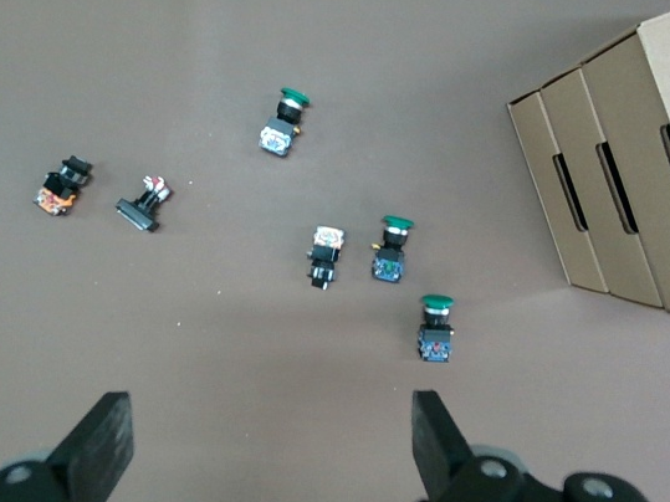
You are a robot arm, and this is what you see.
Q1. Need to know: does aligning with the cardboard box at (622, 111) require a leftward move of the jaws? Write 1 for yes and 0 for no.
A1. 0

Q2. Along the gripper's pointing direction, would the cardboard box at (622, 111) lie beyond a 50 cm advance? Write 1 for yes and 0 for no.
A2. 0

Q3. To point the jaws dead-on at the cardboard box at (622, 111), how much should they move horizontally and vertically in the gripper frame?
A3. right 27.2 cm; up 13.3 cm

